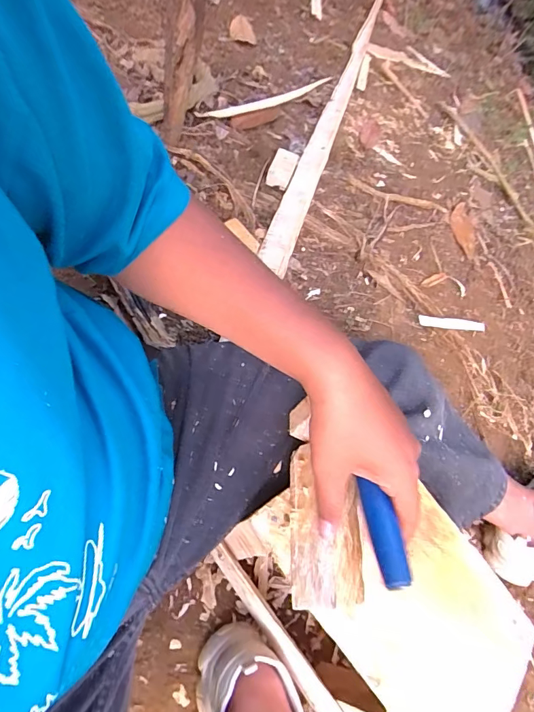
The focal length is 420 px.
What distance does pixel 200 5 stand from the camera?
2.050 feet

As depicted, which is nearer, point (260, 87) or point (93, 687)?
point (93, 687)

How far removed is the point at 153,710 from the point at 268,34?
4.916 feet

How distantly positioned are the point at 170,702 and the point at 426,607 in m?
0.319

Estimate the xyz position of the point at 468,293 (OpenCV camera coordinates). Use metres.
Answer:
(0.442, -0.136, 0.919)

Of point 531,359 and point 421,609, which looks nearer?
point 421,609

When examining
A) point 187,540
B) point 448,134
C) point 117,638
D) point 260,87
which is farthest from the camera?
point 448,134

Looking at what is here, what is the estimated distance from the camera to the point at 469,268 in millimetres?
981

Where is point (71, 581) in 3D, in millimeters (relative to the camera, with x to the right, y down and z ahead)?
(-100, 116, 214)

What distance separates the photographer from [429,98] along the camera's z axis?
1.415 metres

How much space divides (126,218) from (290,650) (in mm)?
479

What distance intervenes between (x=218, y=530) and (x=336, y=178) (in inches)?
32.41

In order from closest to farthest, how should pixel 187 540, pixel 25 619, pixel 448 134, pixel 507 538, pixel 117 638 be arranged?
pixel 25 619, pixel 117 638, pixel 187 540, pixel 507 538, pixel 448 134

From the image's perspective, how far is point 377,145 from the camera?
1075 millimetres

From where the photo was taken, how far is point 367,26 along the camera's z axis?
155.6 centimetres

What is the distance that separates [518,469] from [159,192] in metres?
0.899

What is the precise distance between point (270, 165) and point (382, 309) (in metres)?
0.376

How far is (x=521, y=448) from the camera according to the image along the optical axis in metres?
0.866

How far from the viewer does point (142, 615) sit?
366 millimetres

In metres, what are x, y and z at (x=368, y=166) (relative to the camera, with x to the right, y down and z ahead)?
(0.245, -0.458, 1.010)

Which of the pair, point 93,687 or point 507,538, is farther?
point 507,538

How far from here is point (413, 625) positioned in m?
0.395

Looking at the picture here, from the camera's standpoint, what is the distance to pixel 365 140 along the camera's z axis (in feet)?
3.507
